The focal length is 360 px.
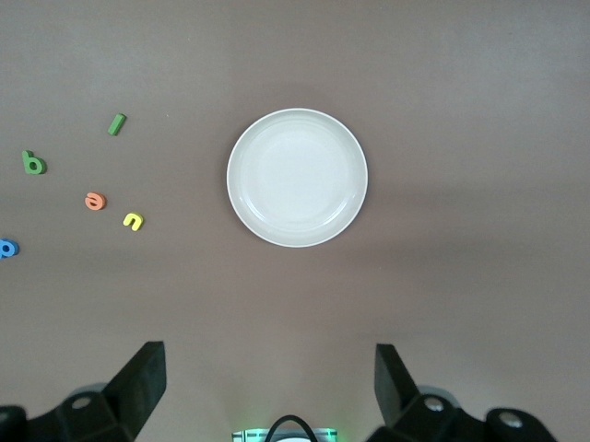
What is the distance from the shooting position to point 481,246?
1.850 ft

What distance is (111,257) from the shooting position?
55.1cm

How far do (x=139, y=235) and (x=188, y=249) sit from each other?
0.076 meters

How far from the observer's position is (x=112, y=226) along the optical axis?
1.762 feet

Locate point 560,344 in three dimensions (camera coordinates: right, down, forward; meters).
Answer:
(0.463, 0.216, 0.622)

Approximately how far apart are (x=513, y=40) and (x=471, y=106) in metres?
0.096

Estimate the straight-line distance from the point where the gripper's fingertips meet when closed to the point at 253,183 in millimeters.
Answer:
377

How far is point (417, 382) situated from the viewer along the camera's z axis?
0.636 metres

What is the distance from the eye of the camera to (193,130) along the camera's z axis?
50.0cm

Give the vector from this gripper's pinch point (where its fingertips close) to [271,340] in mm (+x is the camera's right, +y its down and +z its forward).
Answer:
(-33, 140, 439)

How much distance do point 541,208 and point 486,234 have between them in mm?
91

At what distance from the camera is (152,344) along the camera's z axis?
0.468 feet

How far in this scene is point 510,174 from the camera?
1.743 ft

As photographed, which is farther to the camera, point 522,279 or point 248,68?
point 522,279

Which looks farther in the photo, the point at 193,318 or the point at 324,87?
the point at 193,318

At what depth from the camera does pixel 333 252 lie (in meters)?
0.560

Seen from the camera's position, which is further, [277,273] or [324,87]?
[277,273]

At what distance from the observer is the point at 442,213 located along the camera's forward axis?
0.546m

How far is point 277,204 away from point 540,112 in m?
0.402

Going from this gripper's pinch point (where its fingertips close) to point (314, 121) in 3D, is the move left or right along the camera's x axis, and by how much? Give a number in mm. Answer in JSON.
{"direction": "right", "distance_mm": 35}

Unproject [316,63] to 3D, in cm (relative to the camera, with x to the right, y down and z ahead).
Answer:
(2.6, -21.5, 47.9)

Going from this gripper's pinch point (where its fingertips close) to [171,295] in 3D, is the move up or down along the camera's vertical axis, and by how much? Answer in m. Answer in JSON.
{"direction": "down", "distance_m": 0.058}

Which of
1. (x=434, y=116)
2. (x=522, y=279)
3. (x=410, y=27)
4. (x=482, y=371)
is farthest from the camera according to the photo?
(x=482, y=371)

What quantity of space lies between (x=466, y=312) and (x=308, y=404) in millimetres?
323

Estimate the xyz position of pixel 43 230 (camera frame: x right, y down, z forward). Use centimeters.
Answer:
(-38.4, 1.2, 53.5)

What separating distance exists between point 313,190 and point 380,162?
105 millimetres

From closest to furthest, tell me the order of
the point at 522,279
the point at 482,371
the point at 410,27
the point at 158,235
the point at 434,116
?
the point at 410,27, the point at 434,116, the point at 158,235, the point at 522,279, the point at 482,371
